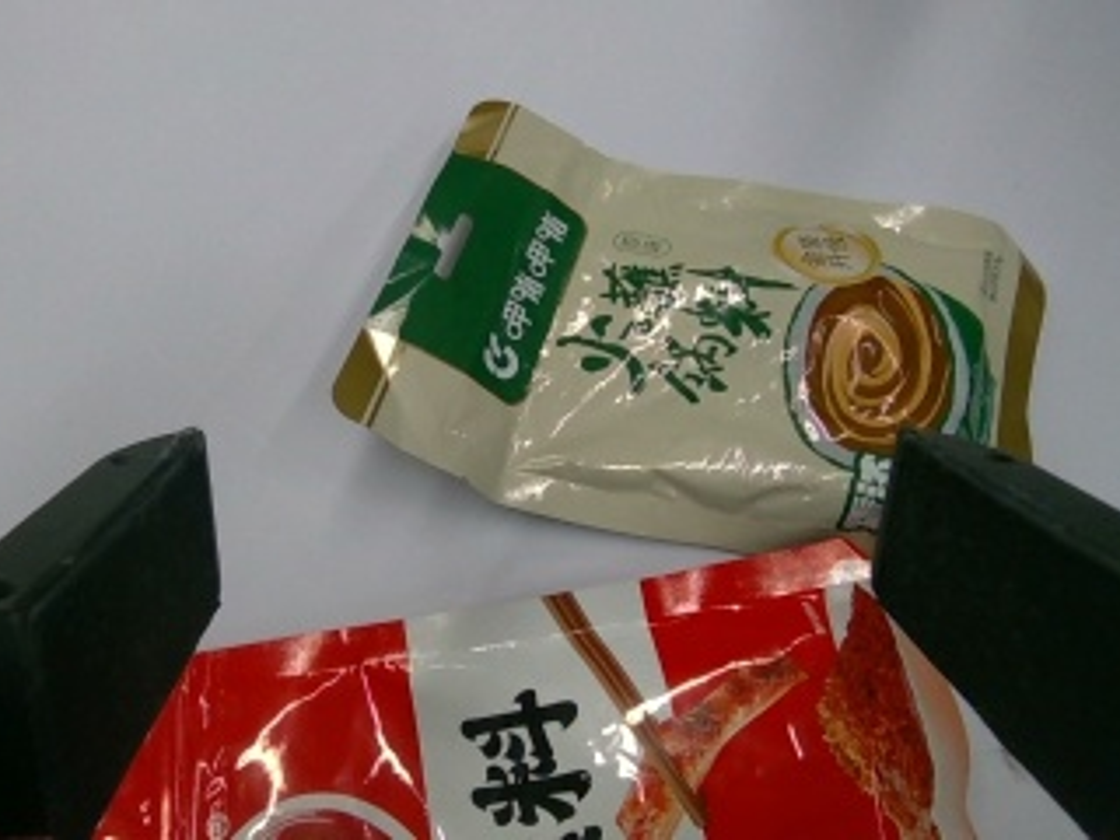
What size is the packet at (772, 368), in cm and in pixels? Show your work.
Physical size ≈ 17.4 cm
Opposite edges: (389, 275), (1028, 431)
Size in the image = sqrt((1028 - 389)^2 + (431 - 275)^2) = 658 px
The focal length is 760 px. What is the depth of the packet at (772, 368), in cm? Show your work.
Depth = focal length * physical size / size in the image = 760 * 17.4 / 658 = 20.1 cm
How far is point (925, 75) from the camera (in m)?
0.259
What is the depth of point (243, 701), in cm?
18.2
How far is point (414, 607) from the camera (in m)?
0.193
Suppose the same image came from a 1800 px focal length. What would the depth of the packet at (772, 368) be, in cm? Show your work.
Depth = focal length * physical size / size in the image = 1800 * 17.4 / 658 = 47.6 cm
